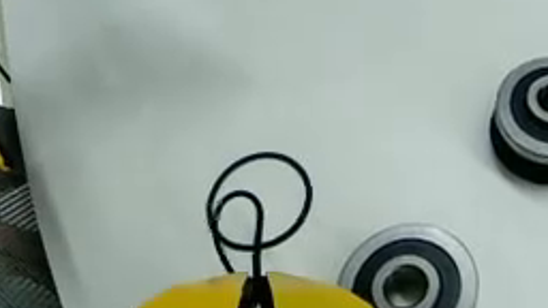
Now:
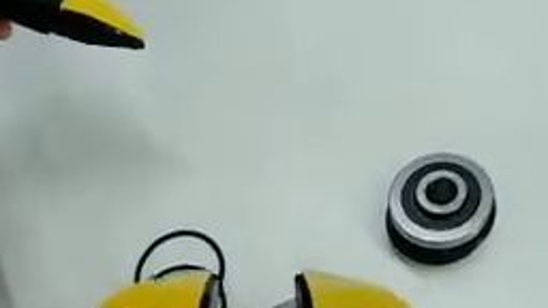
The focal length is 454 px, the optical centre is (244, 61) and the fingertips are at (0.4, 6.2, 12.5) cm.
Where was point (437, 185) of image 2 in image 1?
out of view
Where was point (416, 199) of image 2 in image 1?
[527, 107]
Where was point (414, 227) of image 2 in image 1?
[527, 139]
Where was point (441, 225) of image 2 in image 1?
out of view
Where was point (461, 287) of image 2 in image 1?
out of view
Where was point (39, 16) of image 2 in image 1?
out of view
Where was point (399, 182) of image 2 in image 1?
[506, 90]
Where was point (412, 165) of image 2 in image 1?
[518, 71]
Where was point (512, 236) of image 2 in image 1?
out of view
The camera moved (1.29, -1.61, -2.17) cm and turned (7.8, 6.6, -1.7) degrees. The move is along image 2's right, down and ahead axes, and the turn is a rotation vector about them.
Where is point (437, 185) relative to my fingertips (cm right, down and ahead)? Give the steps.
In image 1: out of view, so can't triangulate
Depth ≈ 15.6 cm
Right of the camera ≈ 7.3 cm
Down from the camera ≈ 4.7 cm
Offset = (right, down, depth) - fingertips = (7.3, 4.7, 15.6) - (0.4, 6.2, 12.5) = (6.9, -1.5, 3.1) cm
Is that point where the fingertips would close? no
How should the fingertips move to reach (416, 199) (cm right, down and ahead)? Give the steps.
In image 1: (527, 107)
Lens distortion: too large to triangulate
Depth ≈ 15.5 cm
Right of the camera ≈ 6.4 cm
Down from the camera ≈ 5.2 cm
Offset = (right, down, depth) - fingertips = (6.4, 5.2, 15.5) - (0.4, 6.2, 12.5) = (6.0, -1.0, 3.0) cm
Is that point where the fingertips would close? no
